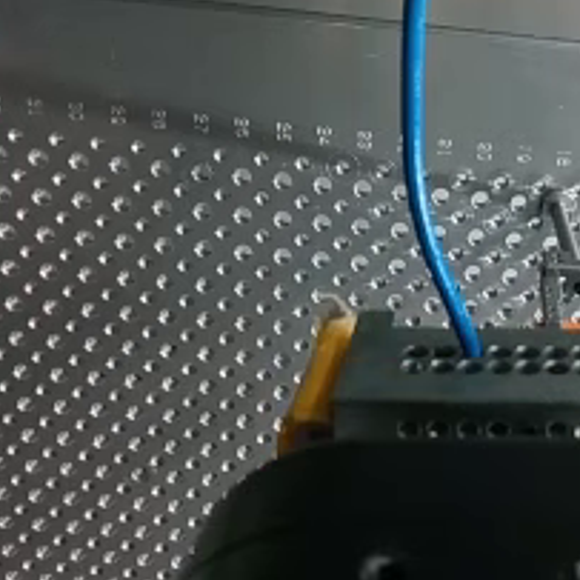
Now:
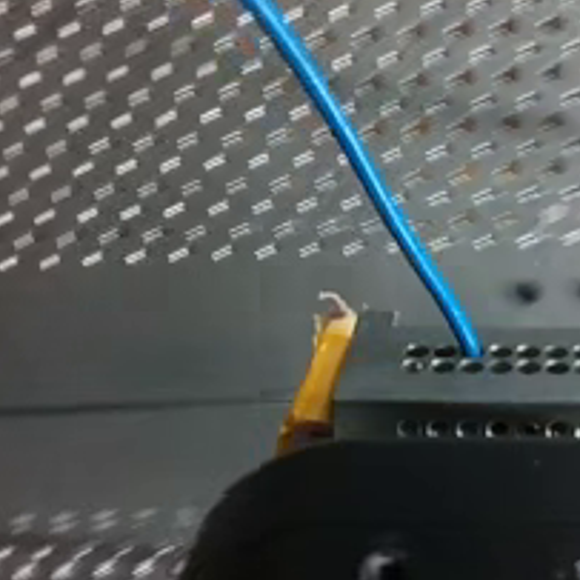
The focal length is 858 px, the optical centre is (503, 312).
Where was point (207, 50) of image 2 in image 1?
out of view
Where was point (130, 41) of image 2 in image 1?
out of view
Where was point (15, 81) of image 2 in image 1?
out of view
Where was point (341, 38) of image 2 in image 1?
out of view
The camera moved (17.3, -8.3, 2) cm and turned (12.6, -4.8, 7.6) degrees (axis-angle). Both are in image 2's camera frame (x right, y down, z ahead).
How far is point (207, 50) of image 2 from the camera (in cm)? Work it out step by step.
In image 1: out of view, so can't triangulate
Depth ≈ 40.0 cm
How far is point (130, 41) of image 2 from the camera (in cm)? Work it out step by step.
In image 1: out of view, so can't triangulate
Depth ≈ 40.1 cm
